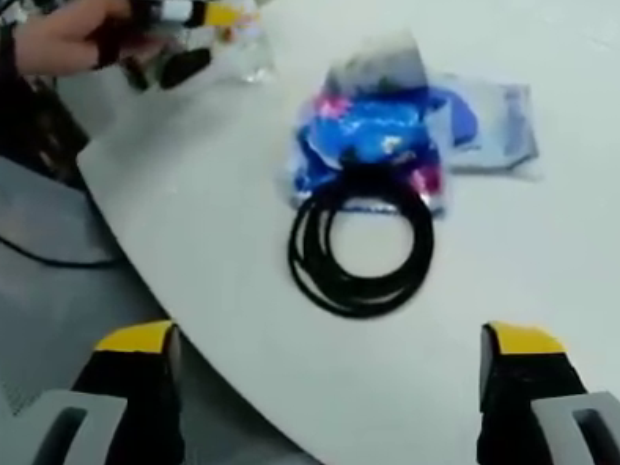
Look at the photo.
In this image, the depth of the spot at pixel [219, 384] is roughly 22 cm.
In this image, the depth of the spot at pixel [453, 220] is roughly 23 cm.
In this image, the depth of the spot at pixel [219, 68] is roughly 45 cm.
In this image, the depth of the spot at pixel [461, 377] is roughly 17 cm.
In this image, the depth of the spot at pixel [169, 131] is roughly 40 cm.
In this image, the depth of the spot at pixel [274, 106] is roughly 36 cm.
